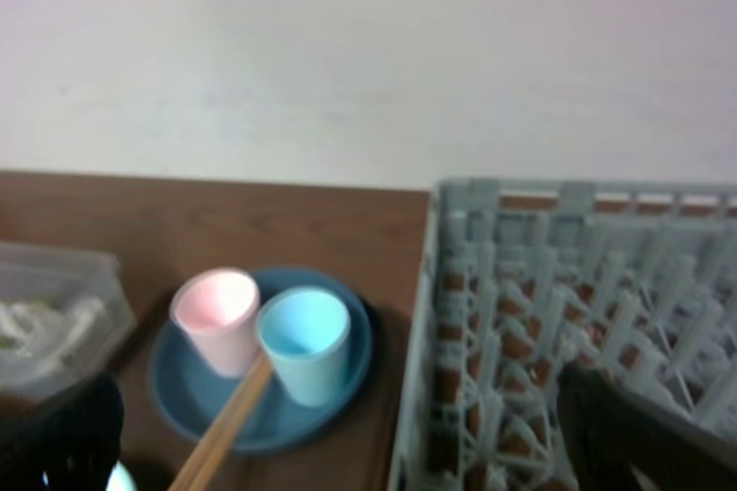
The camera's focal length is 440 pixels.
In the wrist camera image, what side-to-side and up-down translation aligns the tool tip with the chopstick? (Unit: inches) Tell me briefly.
Move 3.6 in left and 7.9 in down.
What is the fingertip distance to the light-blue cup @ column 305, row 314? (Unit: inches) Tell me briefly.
About 12.0 in from the light-blue cup @ column 305, row 314.
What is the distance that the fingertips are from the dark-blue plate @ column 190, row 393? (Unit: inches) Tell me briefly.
Around 14.3 in, I'd say.
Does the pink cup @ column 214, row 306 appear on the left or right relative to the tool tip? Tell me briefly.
From what I can see, left.
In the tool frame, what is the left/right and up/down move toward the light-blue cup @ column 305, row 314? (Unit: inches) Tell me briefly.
It's 1.0 in left and 5.9 in down.
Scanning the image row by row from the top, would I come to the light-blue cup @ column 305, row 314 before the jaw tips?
Yes.
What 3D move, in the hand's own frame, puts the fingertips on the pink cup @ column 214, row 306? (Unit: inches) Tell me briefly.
It's 4.5 in left, 6.3 in down and 11.4 in forward.
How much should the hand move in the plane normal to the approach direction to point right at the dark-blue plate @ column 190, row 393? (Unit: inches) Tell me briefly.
Move the gripper 5.3 in left and 9.1 in down.
